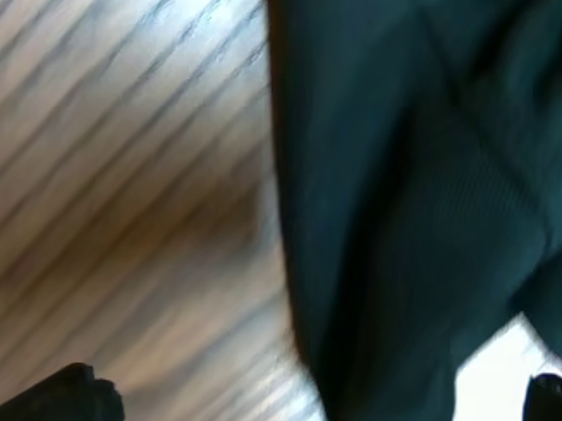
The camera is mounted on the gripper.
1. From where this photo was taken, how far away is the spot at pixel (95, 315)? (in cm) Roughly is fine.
about 13 cm
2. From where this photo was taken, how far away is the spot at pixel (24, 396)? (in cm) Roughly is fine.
about 8 cm
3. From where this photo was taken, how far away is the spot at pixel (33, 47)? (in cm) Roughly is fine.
about 12 cm
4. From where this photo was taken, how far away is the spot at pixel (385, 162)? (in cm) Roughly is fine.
about 12 cm
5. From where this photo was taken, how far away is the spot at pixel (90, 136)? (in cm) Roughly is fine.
about 12 cm
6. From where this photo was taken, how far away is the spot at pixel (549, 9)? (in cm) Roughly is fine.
about 11 cm
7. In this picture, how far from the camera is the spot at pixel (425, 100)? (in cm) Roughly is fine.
about 11 cm
